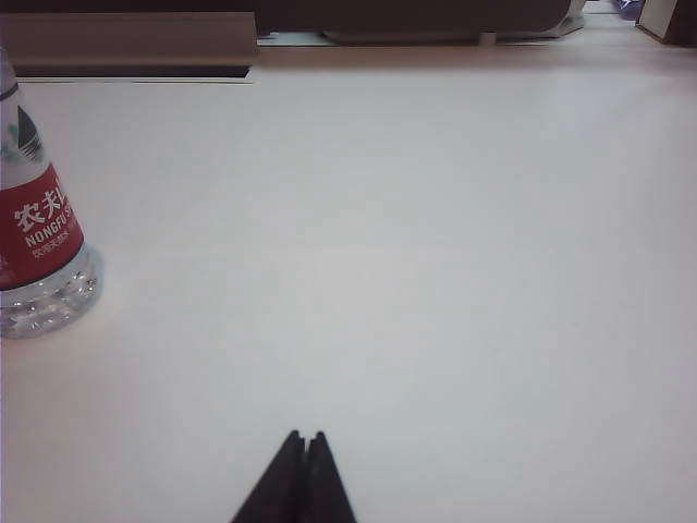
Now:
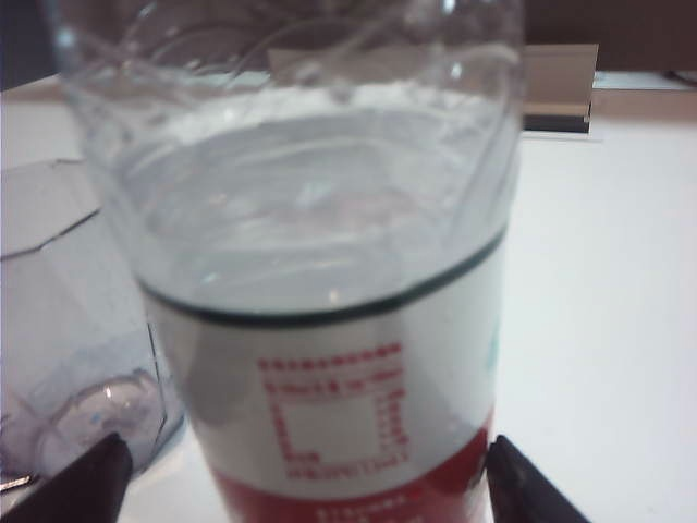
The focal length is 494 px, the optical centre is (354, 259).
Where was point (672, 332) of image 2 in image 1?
[234, 185]
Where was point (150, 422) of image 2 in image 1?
out of view
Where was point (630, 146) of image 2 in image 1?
[267, 86]
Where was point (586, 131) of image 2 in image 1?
[244, 76]
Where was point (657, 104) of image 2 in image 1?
[302, 56]
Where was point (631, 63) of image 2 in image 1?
[283, 26]
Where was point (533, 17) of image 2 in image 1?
out of view
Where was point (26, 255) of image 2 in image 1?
out of view
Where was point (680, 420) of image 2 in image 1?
[217, 220]
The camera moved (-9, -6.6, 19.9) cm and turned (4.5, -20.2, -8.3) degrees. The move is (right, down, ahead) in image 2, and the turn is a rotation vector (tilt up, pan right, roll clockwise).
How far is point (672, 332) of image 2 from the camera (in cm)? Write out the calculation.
In image 1: (234, 185)
Lens distortion: small
Corrected for the turn = (234, 185) rotated by (-4.5, 20.2, 8.3) degrees = (419, 222)
Parallax in x = 419 - 672 = -253 px
Pixels from centre = 419 - 354 = 65 px
Depth = (focal length * move right - pixels from centre * move ahead) / parallax = (494 * (-9) - 65 * 19.9) / (-253) = (-4446 - 1293.5) / (-253) = -5739.5 / (-253) = 22.7 cm
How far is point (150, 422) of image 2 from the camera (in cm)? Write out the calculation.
In image 1: out of view, so can't triangulate
Depth by eye ≈ 18.9 cm
